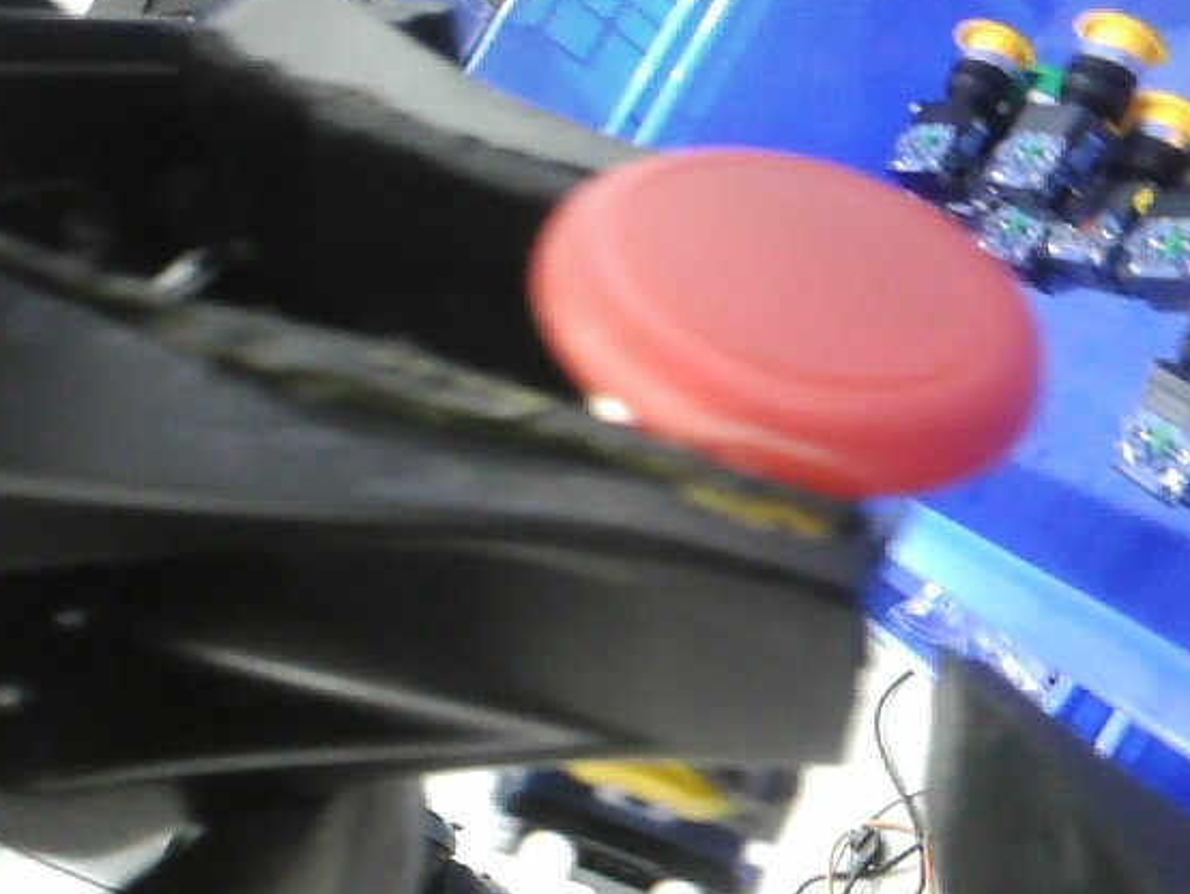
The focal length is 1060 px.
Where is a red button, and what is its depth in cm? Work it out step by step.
Location: (785, 316)
Opposite edges: (537, 247), (1035, 387)
Size in pixels = √((1035 − 537)² + (387 − 247)²) = 517 px
Actual size ≈ 3.8 cm
Depth = focal length × actual size ÷ size in pixels = 1060 × 3.8 ÷ 517 = 7.8 cm
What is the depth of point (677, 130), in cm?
50.1
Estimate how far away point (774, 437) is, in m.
0.069
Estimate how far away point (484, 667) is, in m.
0.078
